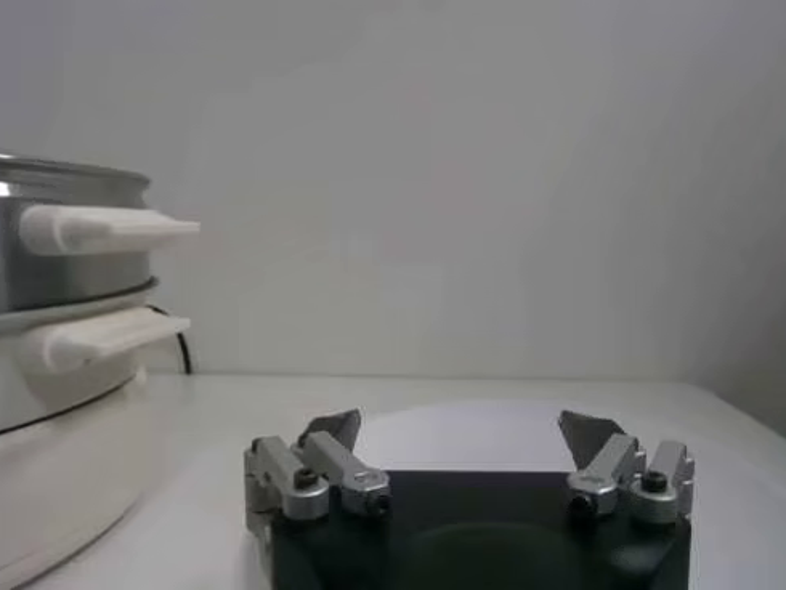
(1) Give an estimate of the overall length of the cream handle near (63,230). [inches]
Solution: About 3.6 in.
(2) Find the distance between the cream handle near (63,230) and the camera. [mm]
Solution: About 252 mm.
